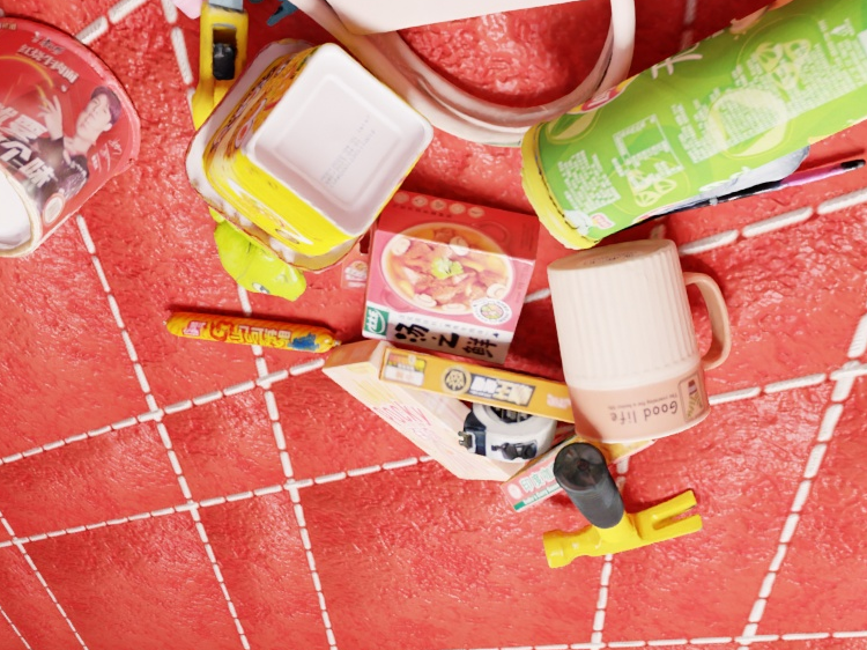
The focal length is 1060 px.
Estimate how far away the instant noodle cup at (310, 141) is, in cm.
59.5
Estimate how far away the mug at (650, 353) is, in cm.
64.9
